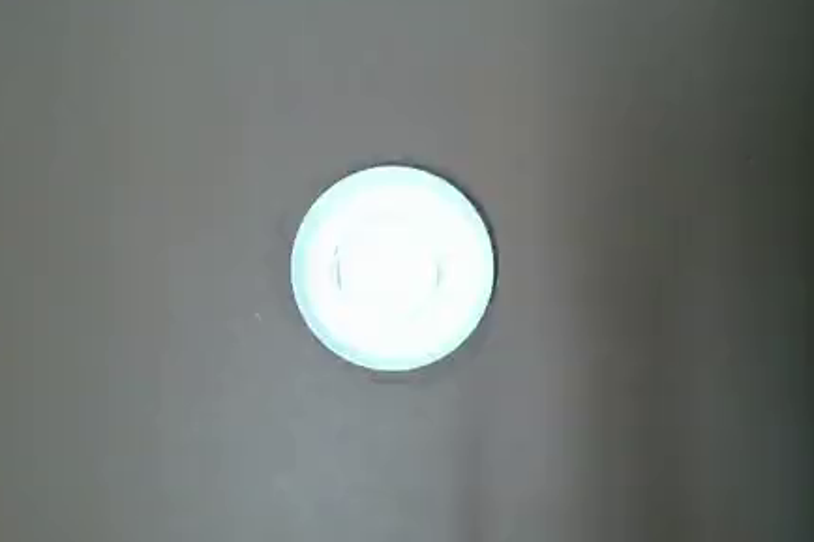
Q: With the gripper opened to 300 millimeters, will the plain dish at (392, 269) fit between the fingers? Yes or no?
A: Yes.
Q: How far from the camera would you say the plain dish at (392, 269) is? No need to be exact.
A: That's 68 centimeters.
